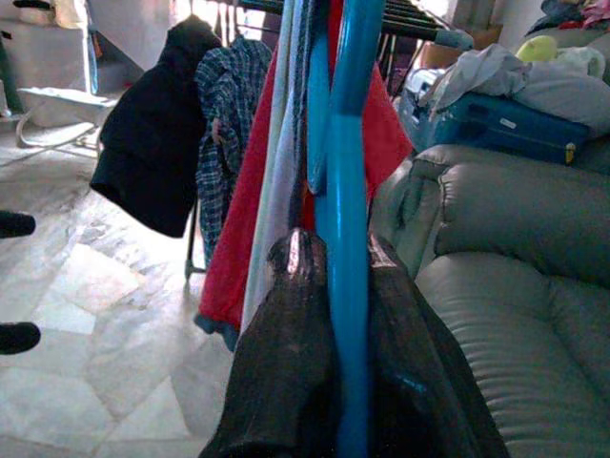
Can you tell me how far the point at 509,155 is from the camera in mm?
937

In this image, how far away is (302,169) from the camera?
0.114 metres

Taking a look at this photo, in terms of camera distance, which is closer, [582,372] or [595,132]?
[582,372]

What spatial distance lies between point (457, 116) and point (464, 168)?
0.786ft

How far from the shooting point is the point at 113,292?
1.093 meters

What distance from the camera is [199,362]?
3.059 ft

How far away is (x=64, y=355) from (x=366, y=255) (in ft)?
3.463

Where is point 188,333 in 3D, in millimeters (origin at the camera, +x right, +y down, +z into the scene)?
(-300, 278, 1000)

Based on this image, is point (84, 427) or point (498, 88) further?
point (498, 88)

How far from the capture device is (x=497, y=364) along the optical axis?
0.533m

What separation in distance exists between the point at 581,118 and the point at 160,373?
1239mm

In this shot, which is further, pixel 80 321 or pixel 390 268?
pixel 80 321

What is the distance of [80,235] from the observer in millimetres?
1304

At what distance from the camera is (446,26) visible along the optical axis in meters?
0.594

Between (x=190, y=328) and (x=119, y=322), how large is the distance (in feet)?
0.600

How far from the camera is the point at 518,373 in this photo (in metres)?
0.518

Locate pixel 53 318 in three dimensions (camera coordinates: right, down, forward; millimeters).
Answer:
(-643, 236, 989)

